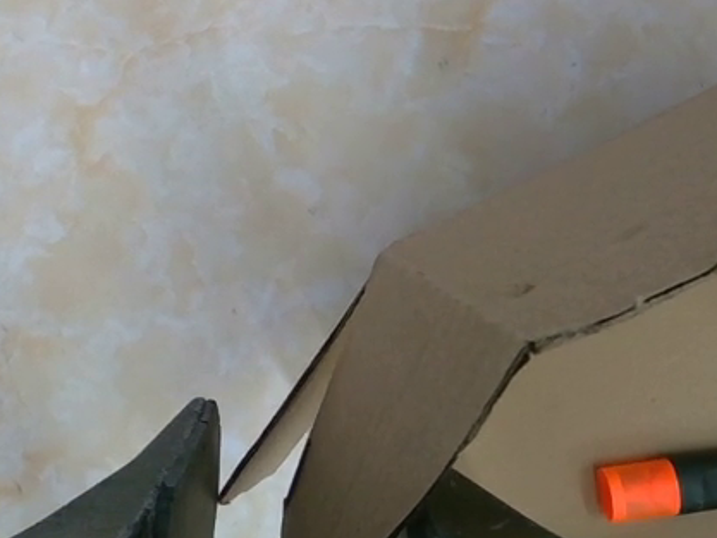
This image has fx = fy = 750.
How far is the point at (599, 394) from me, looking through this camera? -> Around 37.5 cm.
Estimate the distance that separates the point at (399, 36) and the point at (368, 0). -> Around 2.5 cm.
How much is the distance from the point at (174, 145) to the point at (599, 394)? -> Around 24.5 cm.
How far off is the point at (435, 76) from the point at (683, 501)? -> Around 23.7 cm.
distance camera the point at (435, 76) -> Around 38.9 cm.
